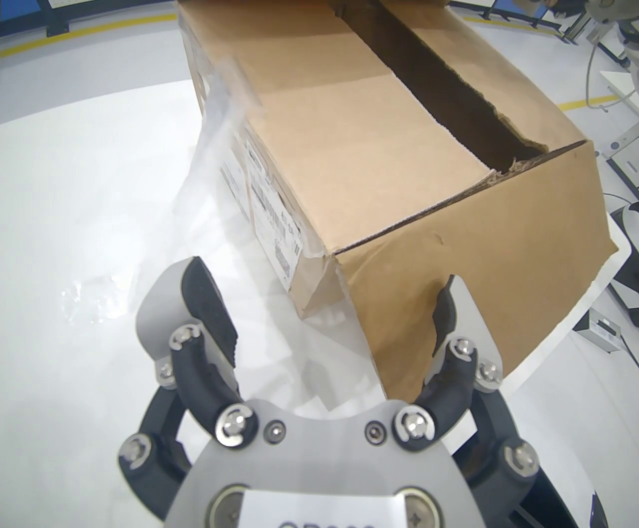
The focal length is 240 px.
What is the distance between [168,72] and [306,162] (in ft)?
6.260

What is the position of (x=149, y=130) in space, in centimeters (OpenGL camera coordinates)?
(-23.8, 18.2, -30.9)

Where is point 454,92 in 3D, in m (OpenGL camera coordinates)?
(0.111, 0.147, -0.196)

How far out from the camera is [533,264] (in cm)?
14.6

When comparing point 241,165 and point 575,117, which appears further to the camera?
point 575,117

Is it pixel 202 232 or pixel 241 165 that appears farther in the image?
pixel 202 232

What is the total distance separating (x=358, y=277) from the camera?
0.106 metres

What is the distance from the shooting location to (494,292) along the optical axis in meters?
0.136

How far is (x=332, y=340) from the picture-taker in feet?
0.827

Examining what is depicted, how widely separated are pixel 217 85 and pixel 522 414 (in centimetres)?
101.5

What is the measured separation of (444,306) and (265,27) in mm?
215

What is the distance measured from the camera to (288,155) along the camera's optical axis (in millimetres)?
120

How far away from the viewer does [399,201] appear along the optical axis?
0.120 m

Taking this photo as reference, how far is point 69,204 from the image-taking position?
0.824 ft

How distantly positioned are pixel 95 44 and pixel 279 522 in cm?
243.7

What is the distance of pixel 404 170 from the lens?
128mm

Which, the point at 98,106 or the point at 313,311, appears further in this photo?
the point at 98,106

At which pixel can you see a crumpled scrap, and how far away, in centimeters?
(89, 300), 22.0 centimeters

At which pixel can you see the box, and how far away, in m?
(349,150), 0.127 m
